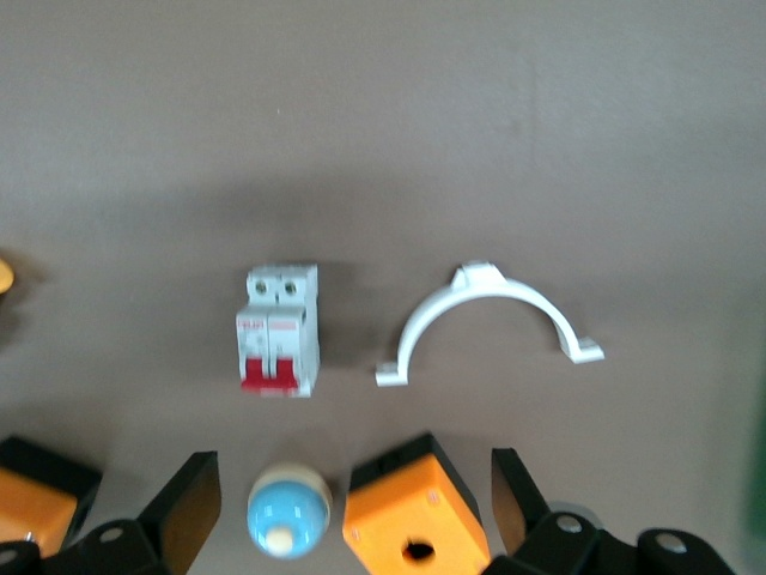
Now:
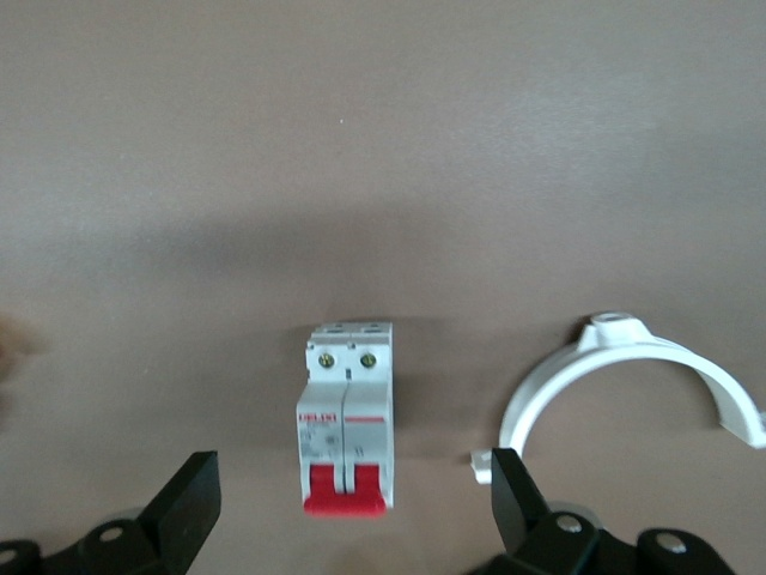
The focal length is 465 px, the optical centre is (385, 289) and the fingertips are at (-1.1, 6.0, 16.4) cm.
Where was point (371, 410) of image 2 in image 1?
[287, 319]
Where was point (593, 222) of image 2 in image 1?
[465, 193]
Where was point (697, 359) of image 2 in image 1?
[537, 298]
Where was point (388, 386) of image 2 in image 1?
[305, 308]
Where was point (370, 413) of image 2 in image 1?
[286, 321]
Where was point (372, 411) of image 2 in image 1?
[288, 319]
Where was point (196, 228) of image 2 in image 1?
[169, 189]
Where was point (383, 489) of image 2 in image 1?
[296, 376]
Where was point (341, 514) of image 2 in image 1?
[266, 391]
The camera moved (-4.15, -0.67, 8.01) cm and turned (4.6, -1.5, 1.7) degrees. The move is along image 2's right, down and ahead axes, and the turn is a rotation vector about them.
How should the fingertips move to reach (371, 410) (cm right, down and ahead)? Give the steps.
Same point in image 1: (287, 319)
Lens distortion: small
With the camera's turn undone = (287, 319) rotated by (-4.6, 1.5, -1.7) degrees = (300, 359)
Parallax in x = 300 - 371 = -71 px
Pixels from centre = 300 - 385 = -85 px
Depth = (focal length * move right - pixels from centre * move ahead) / parallax = (465 * (-4.15) - (-85) * 8.01) / (-71) = (-1929.75 - (-680.85)) / (-71) = -1248.9 / (-71) = 17.6 cm
Right of the camera = (x - centre x) * depth / focal length = (371 - 385) * 17.6 / 465 = -0.5 cm
Down from the camera = (y - centre y) * depth / focal length = (410 - 289) * 17.6 / 465 = 4.6 cm
Offset = (right, down, depth) - fingertips = (-0.5, 4.6, 17.6) - (-1.1, 6.0, 16.4) = (0.6, -1.4, 1.2) cm
Between the fingers? maybe
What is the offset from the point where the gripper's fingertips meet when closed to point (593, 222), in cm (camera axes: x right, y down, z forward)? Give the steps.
Same point in image 1: (465, 193)
Lens distortion: small
With the camera's turn undone = (465, 193) rotated by (-4.6, 1.5, -1.7) degrees = (474, 229)
Parallax in x = 474 - 593 = -119 px
Pixels from centre = 474 - 385 = 89 px
Depth = (focal length * move right - pixels from centre * move ahead) / parallax = (465 * (-4.15) - 89 * 8.01) / (-119) = (-1929.75 - 712.89) / (-119) = -2642.64 / (-119) = 22.2 cm
Right of the camera = (x - centre x) * depth / focal length = (593 - 385) * 22.2 / 465 = 9.9 cm
Down from the camera = (y - centre y) * depth / focal length = (222 - 289) * 22.2 / 465 = -3.2 cm
Offset = (right, down, depth) - fingertips = (9.9, -3.2, 22.2) - (-1.1, 6.0, 16.4) = (11.0, -9.2, 5.8) cm
Between the fingers? no
